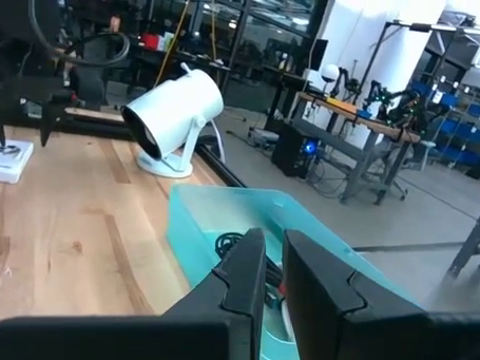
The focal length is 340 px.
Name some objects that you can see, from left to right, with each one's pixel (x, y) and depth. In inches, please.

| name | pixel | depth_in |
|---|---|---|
| white desk lamp | [167, 121] | 21.9 |
| black computer tower | [294, 151] | 142.2 |
| white desk lamp | [329, 73] | 142.5 |
| wooden workbench | [376, 126] | 124.9 |
| blue storage bin | [448, 126] | 206.0 |

